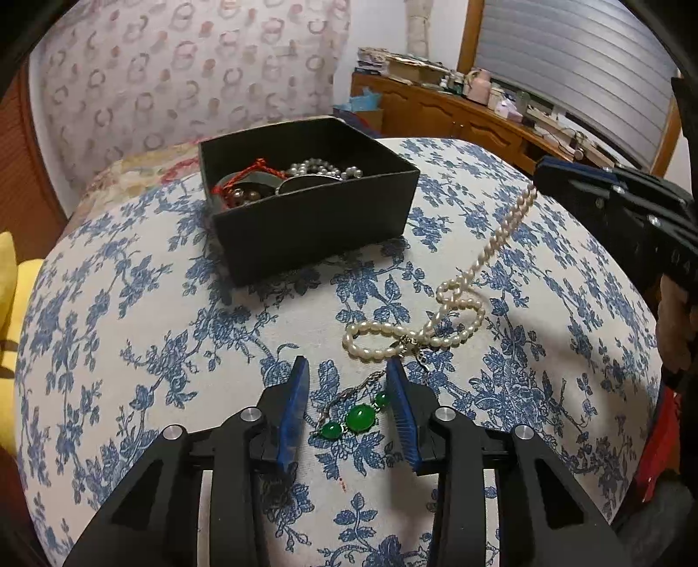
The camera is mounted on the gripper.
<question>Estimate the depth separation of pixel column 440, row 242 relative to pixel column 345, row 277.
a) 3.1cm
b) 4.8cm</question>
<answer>a) 3.1cm</answer>
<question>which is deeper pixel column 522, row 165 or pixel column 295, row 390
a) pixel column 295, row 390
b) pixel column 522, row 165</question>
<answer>b) pixel column 522, row 165</answer>
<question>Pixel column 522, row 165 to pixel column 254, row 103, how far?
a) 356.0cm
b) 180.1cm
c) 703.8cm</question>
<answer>b) 180.1cm</answer>
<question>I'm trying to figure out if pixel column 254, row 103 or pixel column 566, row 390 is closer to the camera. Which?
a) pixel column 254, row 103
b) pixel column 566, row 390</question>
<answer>b) pixel column 566, row 390</answer>
